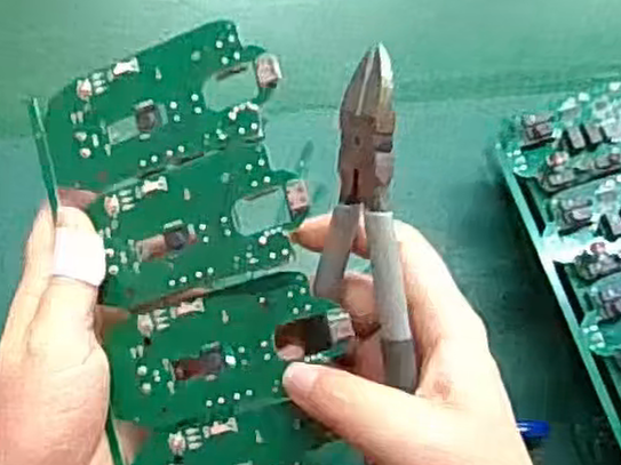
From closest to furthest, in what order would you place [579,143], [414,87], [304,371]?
[304,371] < [579,143] < [414,87]

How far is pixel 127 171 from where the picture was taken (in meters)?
0.318

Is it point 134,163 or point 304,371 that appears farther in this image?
point 134,163

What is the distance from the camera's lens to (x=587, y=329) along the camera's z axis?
38.5 cm

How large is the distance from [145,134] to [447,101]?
0.746ft

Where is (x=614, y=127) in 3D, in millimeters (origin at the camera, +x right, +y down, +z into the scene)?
(152, -51, 424)

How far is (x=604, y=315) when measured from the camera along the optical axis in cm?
38.9

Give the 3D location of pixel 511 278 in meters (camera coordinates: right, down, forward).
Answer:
(0.110, 0.026, 0.451)

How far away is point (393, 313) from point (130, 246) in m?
0.107

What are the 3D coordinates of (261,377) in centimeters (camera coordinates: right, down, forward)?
(-1.9, 5.6, 30.3)

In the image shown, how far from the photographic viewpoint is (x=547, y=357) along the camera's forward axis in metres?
0.435

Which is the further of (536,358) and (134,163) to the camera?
(536,358)

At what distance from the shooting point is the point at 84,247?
30.8cm

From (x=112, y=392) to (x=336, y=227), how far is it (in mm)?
109

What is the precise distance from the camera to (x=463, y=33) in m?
0.517

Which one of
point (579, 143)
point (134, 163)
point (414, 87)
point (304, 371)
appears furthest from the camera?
point (414, 87)

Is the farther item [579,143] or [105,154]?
[579,143]

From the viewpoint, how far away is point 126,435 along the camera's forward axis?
1.009 ft

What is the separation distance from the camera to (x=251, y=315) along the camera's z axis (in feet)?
1.004

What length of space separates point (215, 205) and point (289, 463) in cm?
10.3

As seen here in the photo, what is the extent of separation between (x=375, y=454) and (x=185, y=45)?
168mm

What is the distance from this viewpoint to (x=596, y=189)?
414 mm

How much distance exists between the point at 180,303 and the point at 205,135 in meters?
0.065
